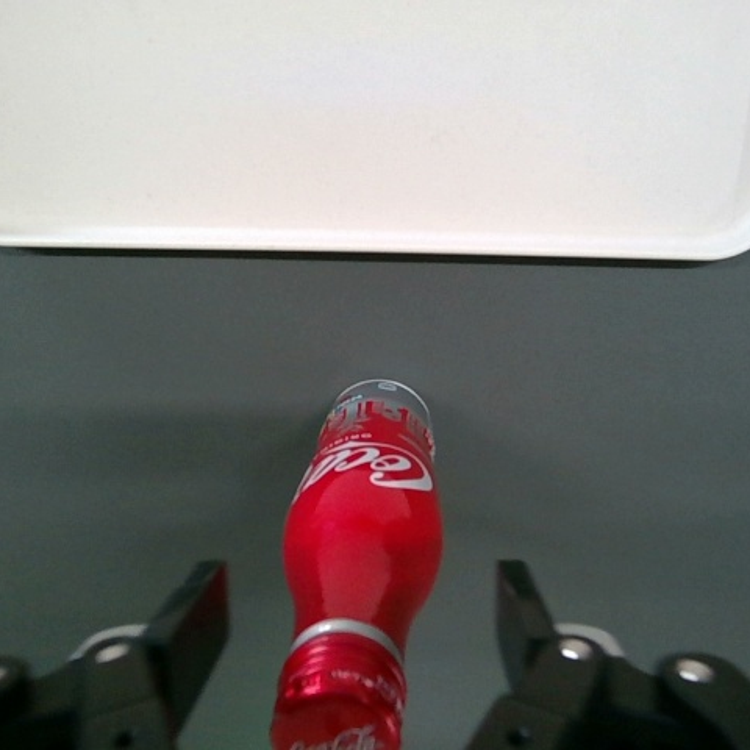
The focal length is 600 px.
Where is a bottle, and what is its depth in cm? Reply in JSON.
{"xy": [361, 586], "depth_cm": 14.6}
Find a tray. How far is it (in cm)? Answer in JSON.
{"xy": [355, 241], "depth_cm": 27.2}
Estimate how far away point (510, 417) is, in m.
0.295
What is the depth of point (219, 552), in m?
0.314
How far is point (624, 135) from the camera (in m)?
0.260
